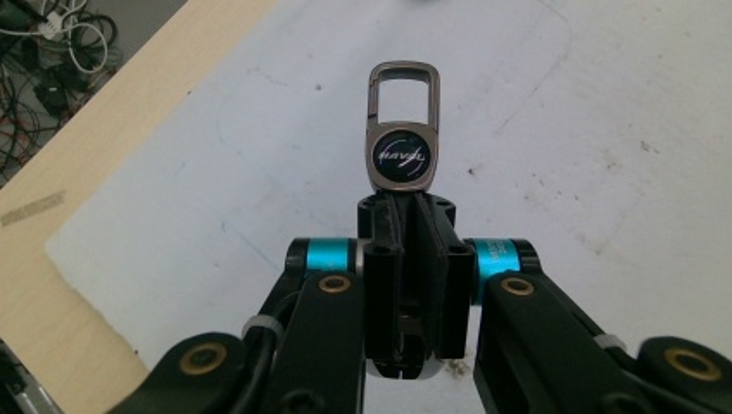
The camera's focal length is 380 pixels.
Tell me the distance from the viewpoint to the surface at (73, 37).
A) 451.5 cm
B) 221.3 cm
C) 108.5 cm
Answer: C)
What depth does the camera see the surface at (87, 99) at?
A) 104.3 cm
B) 171.9 cm
Answer: A)
The surface at (87, 99) to the surface at (344, 62), how far?
A) 105.2 cm
B) 221.1 cm
C) 50.0 cm
Answer: A)
I'm trying to figure out if the surface at (75, 178) or the surface at (432, 252) is closer to the camera. Which?
A) the surface at (75, 178)
B) the surface at (432, 252)
Answer: B)
the depth at the surface at (37, 318)?
A) 266.5 cm
B) 65.9 cm
C) 32.8 cm
D) 132.6 cm
Answer: C)
quick q: the surface at (373, 380) under 10 cm from the cam?
A) Yes
B) No
Answer: B)
Compute the depth of the surface at (344, 62) in camera coordinates.
A) 34.1 cm
B) 119.9 cm
C) 64.0 cm
Answer: A)
